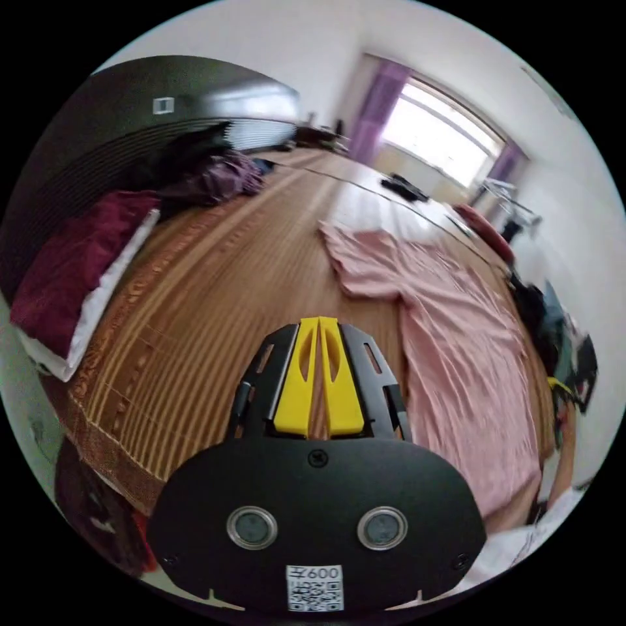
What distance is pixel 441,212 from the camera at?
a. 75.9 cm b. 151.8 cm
b
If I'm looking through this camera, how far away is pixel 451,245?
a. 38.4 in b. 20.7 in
a
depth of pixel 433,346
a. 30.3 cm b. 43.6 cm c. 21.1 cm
b
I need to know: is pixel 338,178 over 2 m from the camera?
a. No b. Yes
a
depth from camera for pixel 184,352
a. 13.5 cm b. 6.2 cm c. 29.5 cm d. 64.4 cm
c
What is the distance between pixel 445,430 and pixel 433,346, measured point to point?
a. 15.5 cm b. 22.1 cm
b
